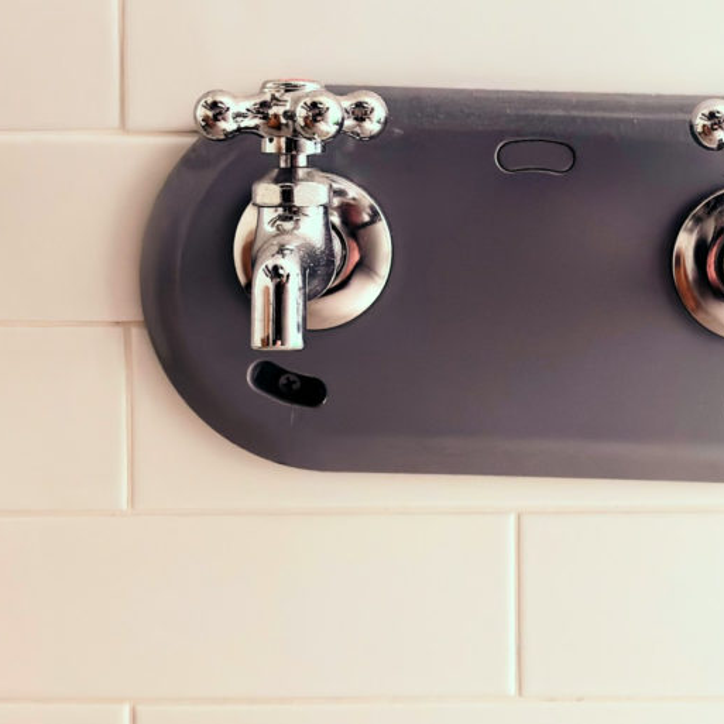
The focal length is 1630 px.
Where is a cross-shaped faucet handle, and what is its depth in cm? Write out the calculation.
Position in the image: (291, 116)
Edges: (194, 115), (385, 116)
Span in the image = √((385 - 194)² + (116 - 115)²) = 191 px
Physical span ≈ 7.0 cm
Distance = focal length × physical span / span in the image = 1630 × 7.0 / 191 = 59.7 cm
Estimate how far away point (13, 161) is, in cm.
67.6
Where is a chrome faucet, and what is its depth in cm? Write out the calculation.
Position in the image: (297, 202)
Edges: (294, 81), (297, 349)
Span in the image = √((297 - 294)² + (349 - 81)²) = 268 px
Physical span ≈ 9.8 cm
Distance = focal length × physical span / span in the image = 1630 × 9.8 / 268 = 59.6 cm
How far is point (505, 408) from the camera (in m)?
0.668
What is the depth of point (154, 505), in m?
0.688
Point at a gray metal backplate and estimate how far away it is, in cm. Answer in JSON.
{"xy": [531, 302], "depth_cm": 66.5}
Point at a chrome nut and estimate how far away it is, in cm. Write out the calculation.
Position in the image: (290, 194)
Edges: (251, 194), (328, 194)
Span in the image = 328 - 251 = 77 px
Physical span ≈ 2.8 cm
Distance = focal length × physical span / span in the image = 1630 × 2.8 / 77 = 59.3 cm
